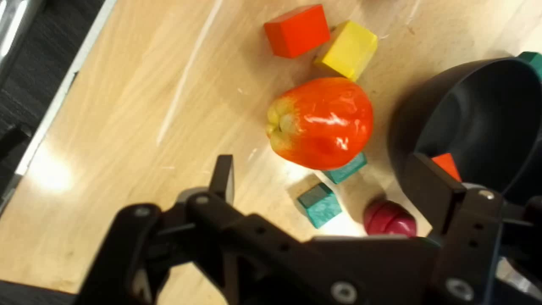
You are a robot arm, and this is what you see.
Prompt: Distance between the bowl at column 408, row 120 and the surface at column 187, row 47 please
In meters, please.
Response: 0.210 m.

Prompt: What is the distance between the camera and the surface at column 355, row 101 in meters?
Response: 0.214 m.

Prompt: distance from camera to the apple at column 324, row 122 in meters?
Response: 0.210 m.

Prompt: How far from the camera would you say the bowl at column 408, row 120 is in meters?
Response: 0.297 m.

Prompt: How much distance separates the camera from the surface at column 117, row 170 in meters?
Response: 0.252 m.

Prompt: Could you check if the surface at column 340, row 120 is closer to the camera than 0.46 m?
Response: Yes.

